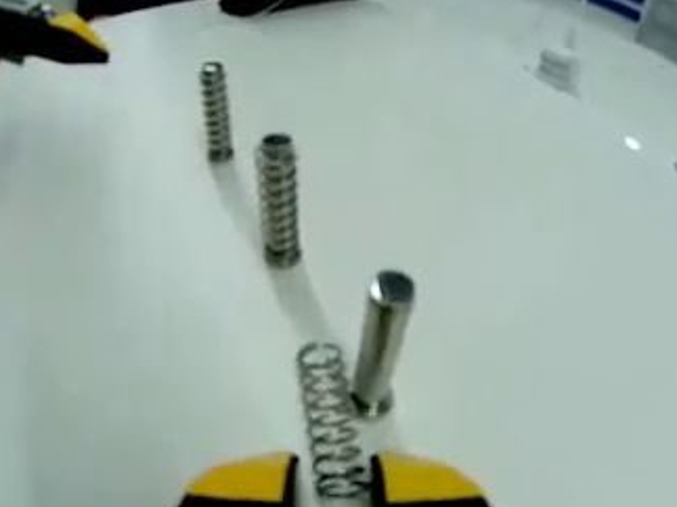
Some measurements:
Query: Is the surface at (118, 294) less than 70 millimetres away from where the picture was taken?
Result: no
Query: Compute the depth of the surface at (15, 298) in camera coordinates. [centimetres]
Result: 16.2 centimetres
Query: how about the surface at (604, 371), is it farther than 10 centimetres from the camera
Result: yes
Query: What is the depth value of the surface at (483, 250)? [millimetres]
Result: 200 millimetres
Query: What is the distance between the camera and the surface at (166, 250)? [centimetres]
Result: 19.0 centimetres
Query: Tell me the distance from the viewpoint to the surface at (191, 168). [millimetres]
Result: 240 millimetres
